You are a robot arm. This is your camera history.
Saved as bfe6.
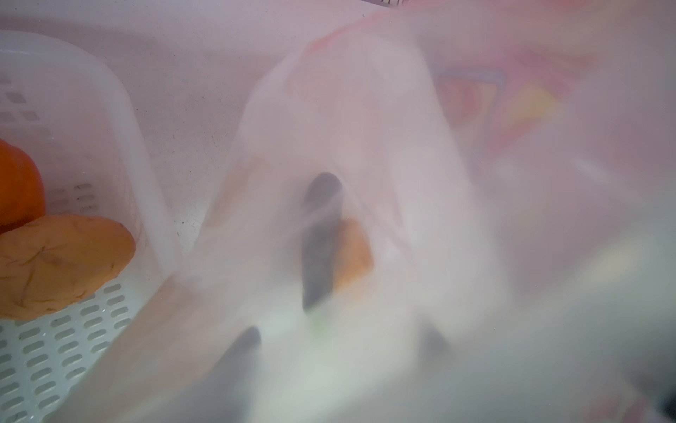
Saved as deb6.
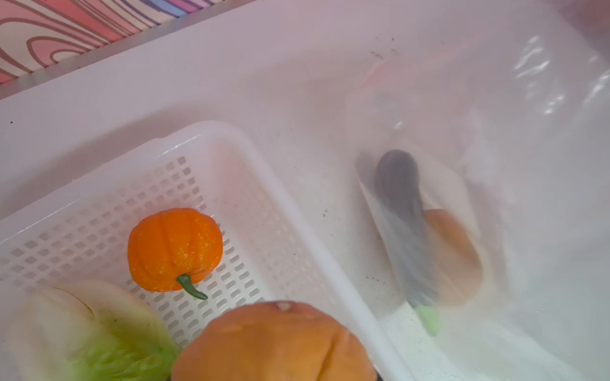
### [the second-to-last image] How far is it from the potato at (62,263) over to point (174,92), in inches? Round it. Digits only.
8

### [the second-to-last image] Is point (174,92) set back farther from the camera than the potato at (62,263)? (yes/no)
yes

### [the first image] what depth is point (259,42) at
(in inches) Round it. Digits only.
13

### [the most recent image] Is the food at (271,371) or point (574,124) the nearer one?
food at (271,371)

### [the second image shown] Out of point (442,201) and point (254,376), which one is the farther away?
point (442,201)

